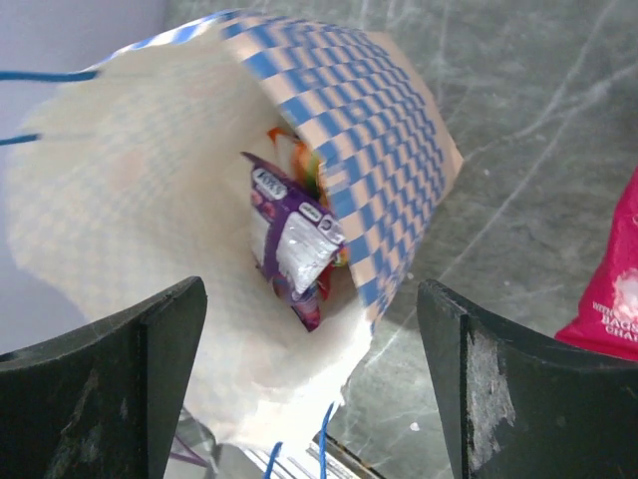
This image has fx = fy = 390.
In gripper-forward terms, how far away is the purple packet at pixel x=295, y=243 from the tips?
Options: 6.2 centimetres | 9.4 centimetres | 4.0 centimetres | 14.5 centimetres
14.5 centimetres
How far should you strafe to line up with the purple packet at pixel x=295, y=243?
Options: 2.6 centimetres to the right | 2.6 centimetres to the left
2.6 centimetres to the left
